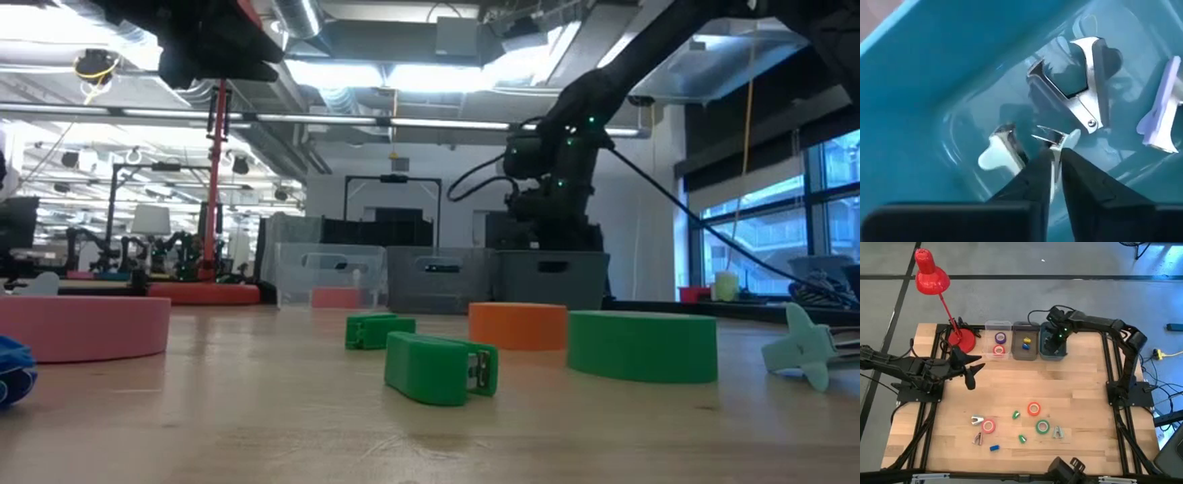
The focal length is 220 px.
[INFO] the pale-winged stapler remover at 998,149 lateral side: Left.
